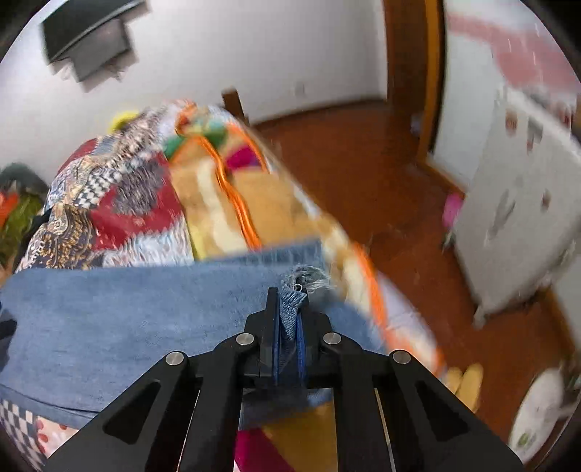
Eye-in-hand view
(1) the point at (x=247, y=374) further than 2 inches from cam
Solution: yep
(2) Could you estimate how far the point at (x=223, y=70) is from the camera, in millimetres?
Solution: 1140 millimetres
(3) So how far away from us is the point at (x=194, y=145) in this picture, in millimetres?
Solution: 308 millimetres
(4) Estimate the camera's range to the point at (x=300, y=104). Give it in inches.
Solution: 61.7 inches
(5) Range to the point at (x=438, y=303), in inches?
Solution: 24.3 inches
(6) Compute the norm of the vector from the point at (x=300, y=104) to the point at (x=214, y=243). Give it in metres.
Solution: 1.758 metres
